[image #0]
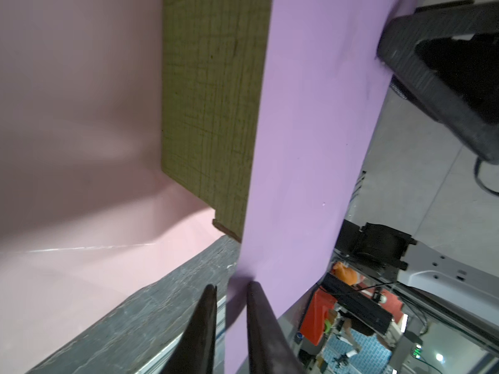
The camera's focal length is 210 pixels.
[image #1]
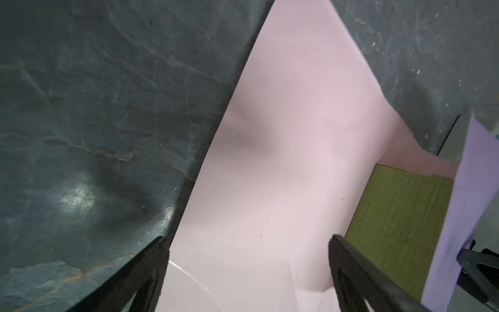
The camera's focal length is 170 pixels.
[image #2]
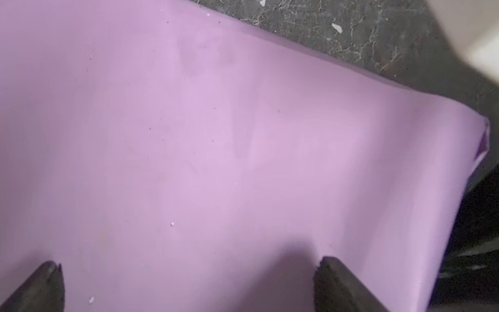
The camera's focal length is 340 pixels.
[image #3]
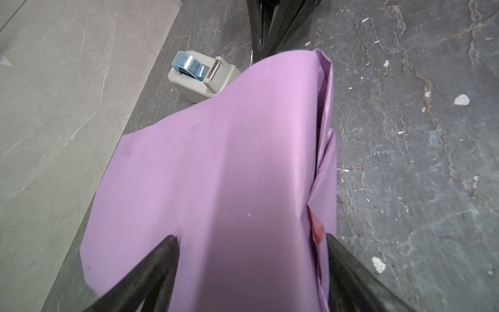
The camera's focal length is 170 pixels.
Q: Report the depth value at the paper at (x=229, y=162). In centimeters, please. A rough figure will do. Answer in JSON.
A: {"estimate_cm": 9}
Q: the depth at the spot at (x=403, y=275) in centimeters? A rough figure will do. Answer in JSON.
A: {"estimate_cm": 10}
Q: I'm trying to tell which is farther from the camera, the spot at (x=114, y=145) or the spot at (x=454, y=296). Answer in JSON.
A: {"estimate": "spot at (x=114, y=145)"}
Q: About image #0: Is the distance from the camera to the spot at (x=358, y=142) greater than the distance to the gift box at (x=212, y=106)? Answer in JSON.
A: {"estimate": true}
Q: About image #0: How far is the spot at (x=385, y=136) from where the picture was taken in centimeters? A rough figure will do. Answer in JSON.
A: {"estimate_cm": 65}
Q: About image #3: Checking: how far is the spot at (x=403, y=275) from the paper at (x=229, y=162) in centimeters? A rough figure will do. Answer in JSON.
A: {"estimate_cm": 12}
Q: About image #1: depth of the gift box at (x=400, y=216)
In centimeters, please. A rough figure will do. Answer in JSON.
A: {"estimate_cm": 18}
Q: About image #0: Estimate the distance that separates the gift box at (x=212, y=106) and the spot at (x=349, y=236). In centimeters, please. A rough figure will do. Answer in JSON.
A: {"estimate_cm": 45}
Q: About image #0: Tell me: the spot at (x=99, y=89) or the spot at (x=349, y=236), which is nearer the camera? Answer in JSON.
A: {"estimate": "spot at (x=99, y=89)"}
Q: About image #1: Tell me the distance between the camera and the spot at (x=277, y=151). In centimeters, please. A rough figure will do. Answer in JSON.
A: {"estimate_cm": 14}
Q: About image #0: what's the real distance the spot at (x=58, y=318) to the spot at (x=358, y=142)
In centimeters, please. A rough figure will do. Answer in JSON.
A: {"estimate_cm": 19}
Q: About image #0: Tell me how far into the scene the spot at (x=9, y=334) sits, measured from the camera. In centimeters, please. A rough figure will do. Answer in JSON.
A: {"estimate_cm": 9}
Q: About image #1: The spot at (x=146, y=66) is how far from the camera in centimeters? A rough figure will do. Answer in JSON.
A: {"estimate_cm": 9}
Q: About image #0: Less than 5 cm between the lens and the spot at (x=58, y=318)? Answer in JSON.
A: {"estimate": false}
